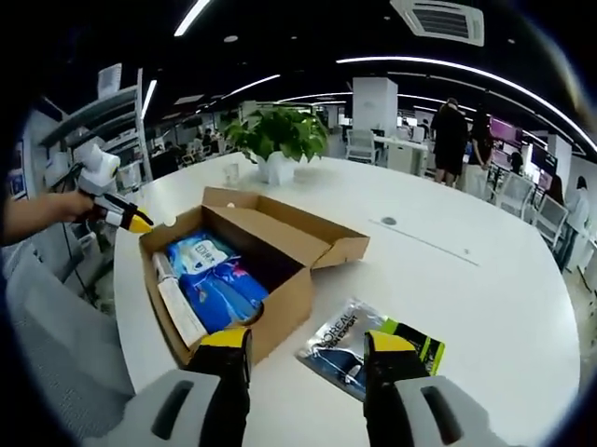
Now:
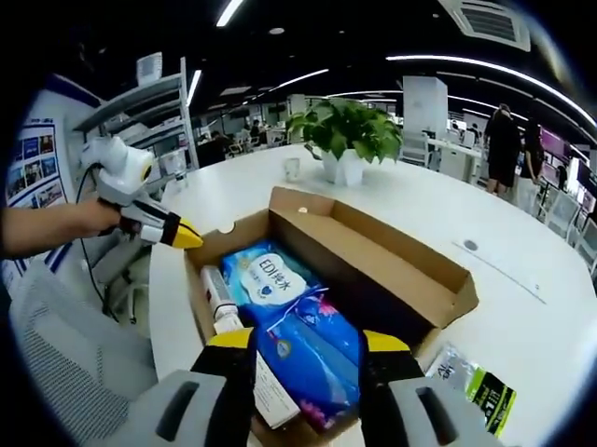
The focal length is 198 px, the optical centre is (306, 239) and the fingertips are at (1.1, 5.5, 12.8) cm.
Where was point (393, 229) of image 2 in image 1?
[301, 211]
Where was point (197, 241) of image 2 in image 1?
[147, 228]
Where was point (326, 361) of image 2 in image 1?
[228, 300]
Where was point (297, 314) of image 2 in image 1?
[214, 274]
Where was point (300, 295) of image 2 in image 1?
[219, 262]
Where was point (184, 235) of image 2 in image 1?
[137, 221]
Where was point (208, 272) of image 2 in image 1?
[157, 256]
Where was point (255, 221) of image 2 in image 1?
[191, 215]
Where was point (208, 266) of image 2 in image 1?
[157, 253]
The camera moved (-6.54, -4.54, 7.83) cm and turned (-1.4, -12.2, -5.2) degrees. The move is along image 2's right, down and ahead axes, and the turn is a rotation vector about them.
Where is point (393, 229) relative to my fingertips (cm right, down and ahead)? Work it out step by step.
In image 1: (301, 211)
Lens distortion: too large to triangulate
Estimated depth ≈ 31.2 cm
Right of the camera ≈ 14.6 cm
Down from the camera ≈ -1.7 cm
From the fingertips = (right, down, depth) - fingertips = (14.6, -1.7, 31.2) - (1.1, 5.5, 12.8) = (13.5, -7.2, 18.4) cm
Would the fingertips close on that exact spot? no
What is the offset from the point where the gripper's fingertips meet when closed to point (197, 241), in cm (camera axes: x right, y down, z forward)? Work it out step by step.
In image 1: (147, 228)
Lens distortion: too large to triangulate
Estimated depth ≈ 25.1 cm
Right of the camera ≈ -15.6 cm
Down from the camera ≈ 0.3 cm
From the fingertips = (right, down, depth) - fingertips = (-15.6, 0.3, 25.1) - (1.1, 5.5, 12.8) = (-16.7, -5.2, 12.3) cm
Would the fingertips close on that exact spot? no
